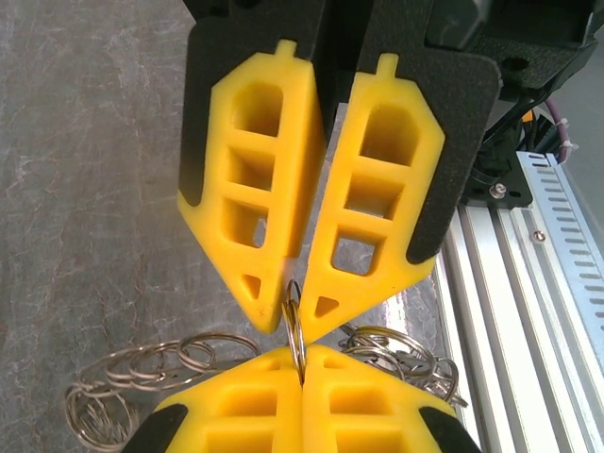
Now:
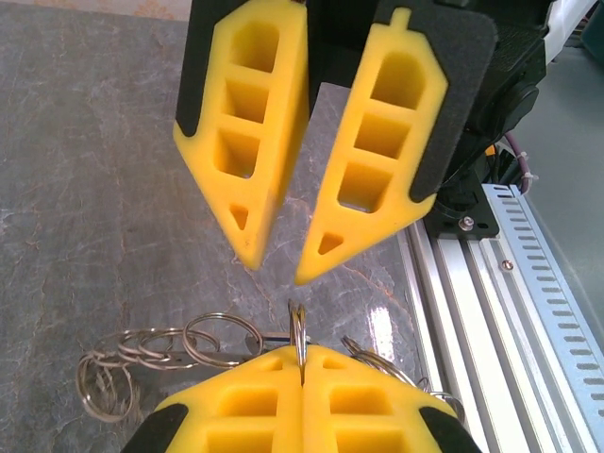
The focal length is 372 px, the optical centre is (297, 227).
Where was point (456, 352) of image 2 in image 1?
[479, 321]
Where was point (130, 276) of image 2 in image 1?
[148, 228]
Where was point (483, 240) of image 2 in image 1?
[515, 209]
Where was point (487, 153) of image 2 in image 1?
[524, 119]
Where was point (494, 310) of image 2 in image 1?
[521, 281]
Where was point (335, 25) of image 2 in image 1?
moved
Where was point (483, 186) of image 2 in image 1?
[518, 153]
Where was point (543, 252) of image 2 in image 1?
[578, 224]
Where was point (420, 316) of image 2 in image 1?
[444, 283]
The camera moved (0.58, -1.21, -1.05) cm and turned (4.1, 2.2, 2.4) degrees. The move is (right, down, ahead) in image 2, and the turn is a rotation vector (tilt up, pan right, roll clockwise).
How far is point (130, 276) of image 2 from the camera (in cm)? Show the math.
In image 1: (148, 228)
Lens distortion: small
Corrected for the turn = (148, 228) rotated by (-4.1, -2.2, -2.4) degrees = (131, 262)
Parallax in y = 262 - 276 = -14 px
Pixels from centre = 262 - 227 = 35 px
Depth = (focal length * move down - pixels from centre * move ahead) / parallax = (372 * (-1.21) - 35 * (-1.05)) / (-14) = (-450.12 - (-36.75)) / (-14) = -413.37 / (-14) = 29.5 cm
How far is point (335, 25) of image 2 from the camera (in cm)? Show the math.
In image 1: it moved, so can't triangulate
Estimated depth ~ 11.3 cm
